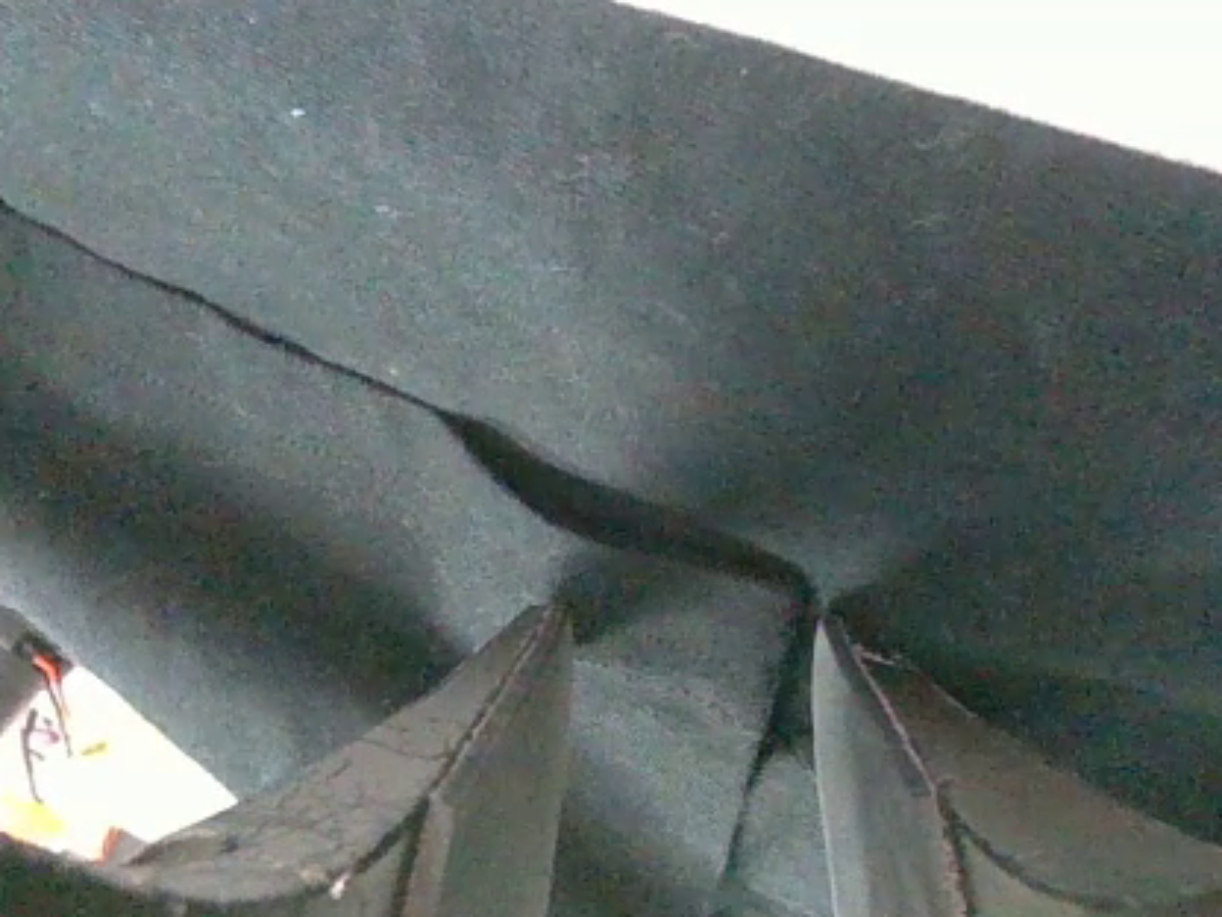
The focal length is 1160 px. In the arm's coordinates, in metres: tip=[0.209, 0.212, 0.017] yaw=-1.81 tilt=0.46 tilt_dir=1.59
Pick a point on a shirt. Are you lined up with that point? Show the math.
Shirt: pixel (662, 756)
Spot straight below the gripper: (690, 632)
Gap right in the image ≈ 0.000 m
Gap up in the image ≈ -0.022 m
Image right, in the arm's axes = (cos(yaw), sin(yaw)) = (cos(-1.81), sin(-1.81)) = (-0.237, -0.972)
Image up, in the arm's axes = (-sin(yaw), cos(yaw)) = (0.972, -0.237)
Move = gap right * image right + gap up * image up = 0.000 * (-0.237, -0.972) + (-0.022) * (0.972, -0.237) = (-0.021, 0.005) m
Goal = tip + move = (0.209, 0.212) + (-0.021, 0.005) = (0.188, 0.217) m
Distance to move = sqrt((-0.021)^2 + 0.005^2) = 0.022 m
Lined up (within 0.02 m)? 0.022 >= 0.02, so no
